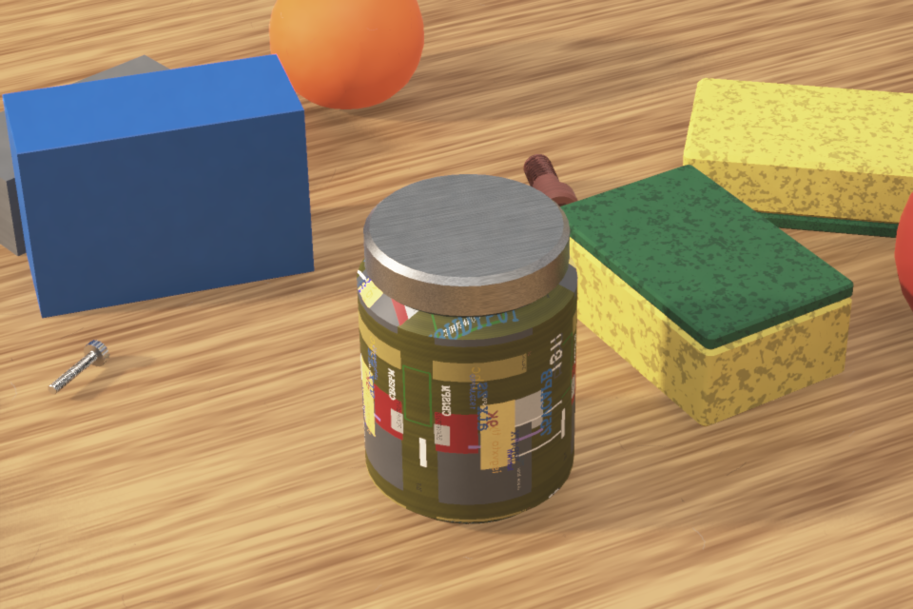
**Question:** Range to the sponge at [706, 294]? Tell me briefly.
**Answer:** The depth is 29.3 inches.

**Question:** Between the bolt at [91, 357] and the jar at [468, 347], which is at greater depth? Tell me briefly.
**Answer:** Looks like the bolt.

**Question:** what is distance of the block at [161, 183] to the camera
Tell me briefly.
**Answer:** I'd estimate 31.1 inches.

